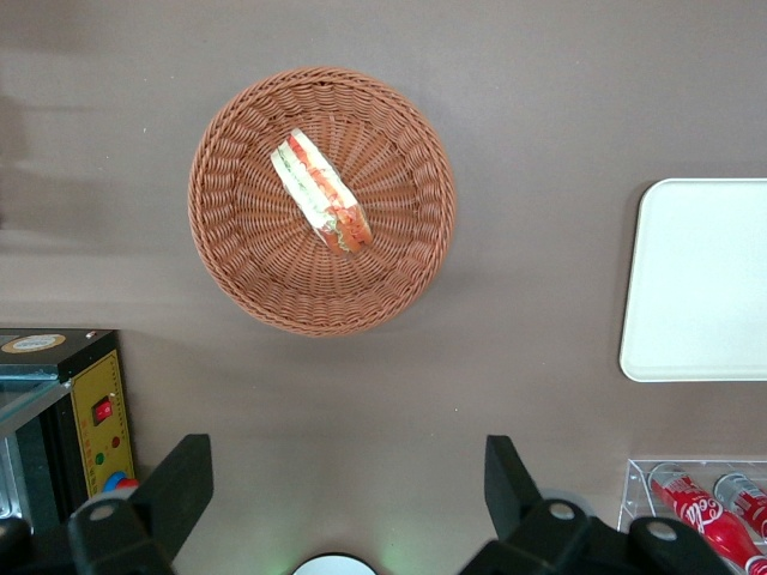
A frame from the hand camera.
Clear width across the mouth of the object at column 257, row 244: 27.5 cm
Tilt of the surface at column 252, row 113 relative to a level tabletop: 60°
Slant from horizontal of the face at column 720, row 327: 0°
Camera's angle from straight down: 14°
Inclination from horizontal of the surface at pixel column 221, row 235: 60°
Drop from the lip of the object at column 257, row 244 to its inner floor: 4.7 cm
